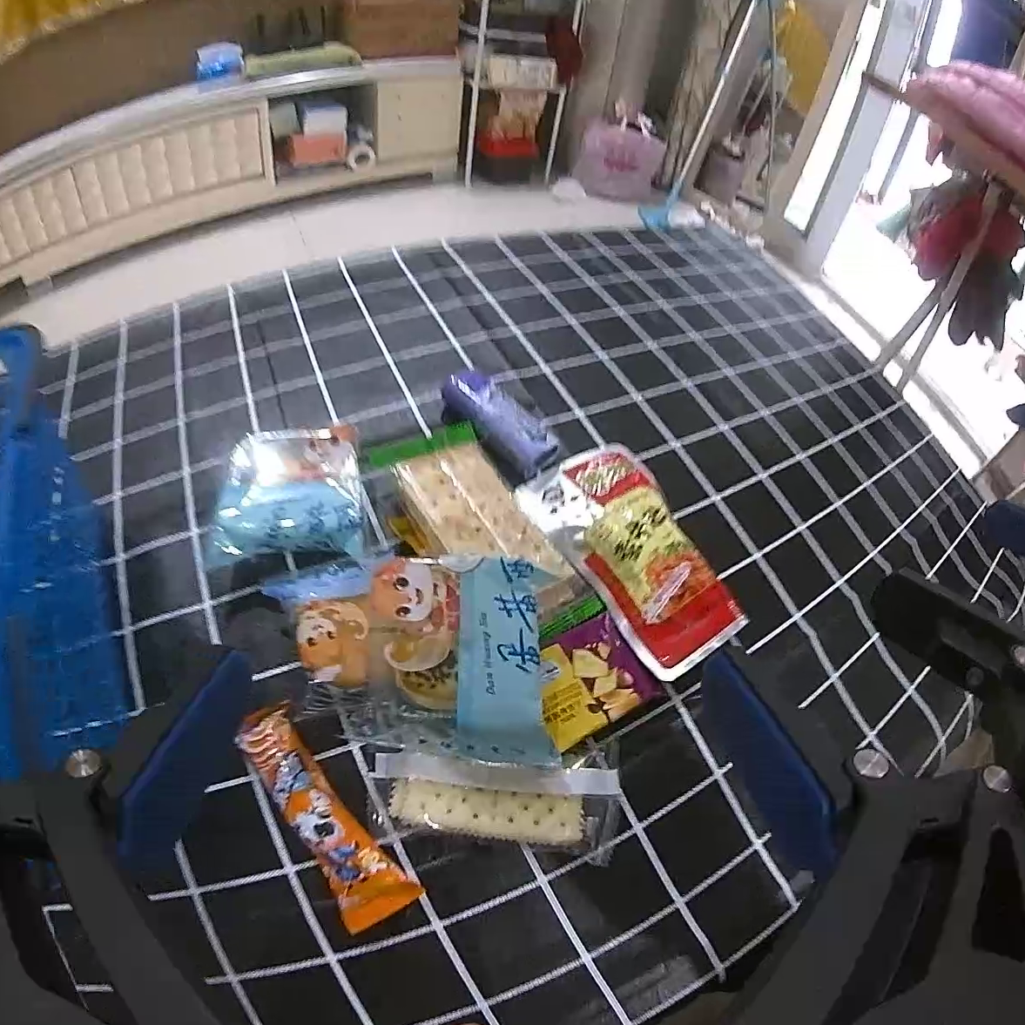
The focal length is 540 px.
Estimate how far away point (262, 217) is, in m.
1.325
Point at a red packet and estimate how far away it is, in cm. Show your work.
Pixel: (603, 510)
Edges: (594, 587), (675, 523)
Apparent span = √((675 - 594)² + (587 - 523)²) = 103 px
Real span ≈ 5.6 cm
Distance = focal length · real span / apparent span = 540 · 5.6 / 103 = 29.4 cm
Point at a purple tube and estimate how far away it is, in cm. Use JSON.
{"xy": [525, 444], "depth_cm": 30.6}
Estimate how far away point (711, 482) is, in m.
0.327
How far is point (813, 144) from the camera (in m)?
1.192
